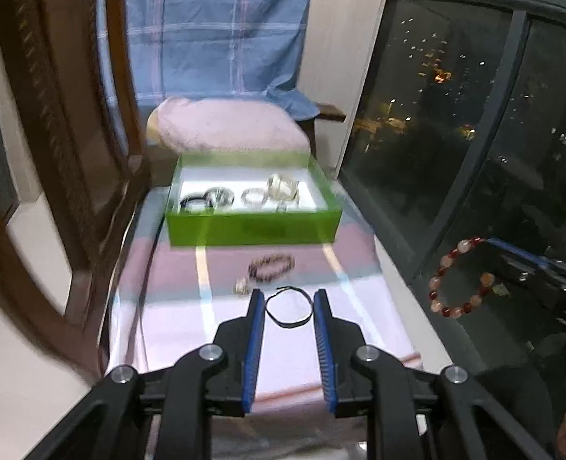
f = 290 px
Q1. Tell me the distance between the camera and the point at (139, 7). (in mm) Reply in plain English.
A1. The estimated depth of the point at (139, 7) from the camera is 784 millimeters.

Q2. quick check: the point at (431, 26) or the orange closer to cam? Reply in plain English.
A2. I don't see any orange in this image.

Q3. How far does the camera sit from the point at (265, 250) (mm)? Reply in plain English.
A3. In camera coordinates, the point at (265, 250) has a depth of 468 millimeters.

Q4. Locate a green box and estimate the distance from the camera (mm).
A4. (254, 231), 451 millimeters

